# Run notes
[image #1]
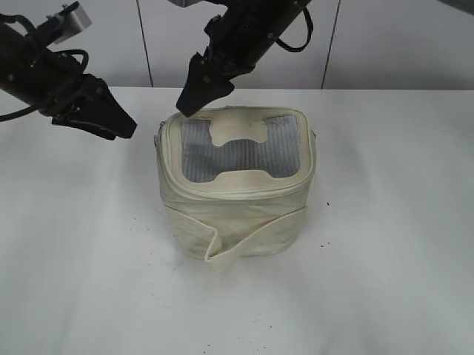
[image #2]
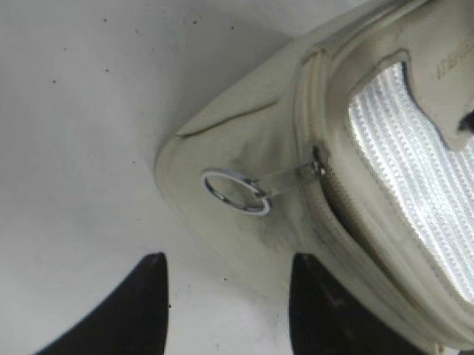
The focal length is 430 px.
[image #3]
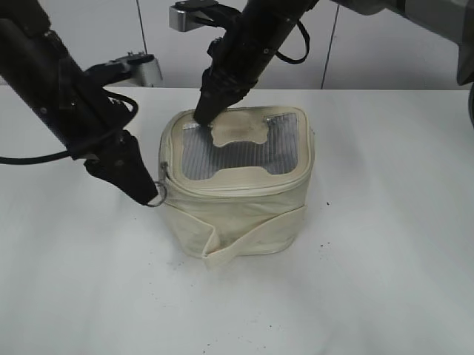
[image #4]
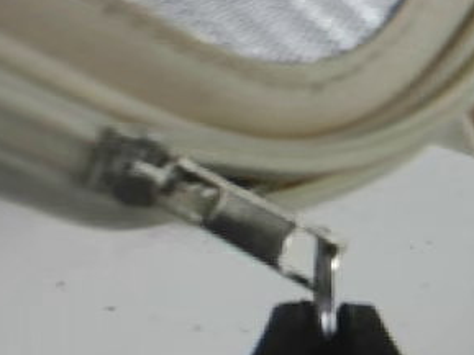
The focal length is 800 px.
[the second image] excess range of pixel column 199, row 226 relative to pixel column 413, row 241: 0.109 metres
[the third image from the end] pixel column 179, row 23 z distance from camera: 0.310 metres
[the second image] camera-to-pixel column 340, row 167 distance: 0.157 metres
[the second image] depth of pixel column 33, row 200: 0.248 metres
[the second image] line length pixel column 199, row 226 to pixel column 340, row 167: 0.144 metres
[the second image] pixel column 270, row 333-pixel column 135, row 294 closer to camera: pixel column 135, row 294
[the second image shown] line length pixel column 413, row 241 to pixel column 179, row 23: 0.222 metres
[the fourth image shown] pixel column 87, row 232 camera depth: 0.260 metres
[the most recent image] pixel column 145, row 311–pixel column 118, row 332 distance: 0.010 metres
